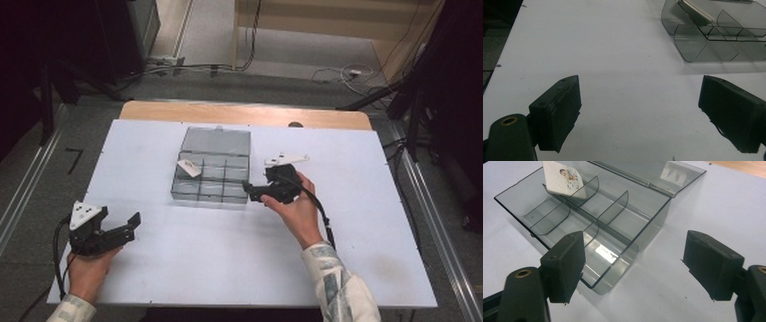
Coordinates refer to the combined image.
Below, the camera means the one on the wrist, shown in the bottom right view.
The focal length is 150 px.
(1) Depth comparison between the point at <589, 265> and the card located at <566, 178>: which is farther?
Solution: the card located at <566, 178>
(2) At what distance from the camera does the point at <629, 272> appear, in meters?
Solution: 0.163 m
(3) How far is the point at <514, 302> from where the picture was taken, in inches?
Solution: 2.0 in
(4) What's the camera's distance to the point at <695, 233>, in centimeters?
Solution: 9.3 cm
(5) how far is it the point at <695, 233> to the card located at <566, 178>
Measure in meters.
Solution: 0.197 m
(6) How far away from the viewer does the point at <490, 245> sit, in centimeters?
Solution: 19.9 cm
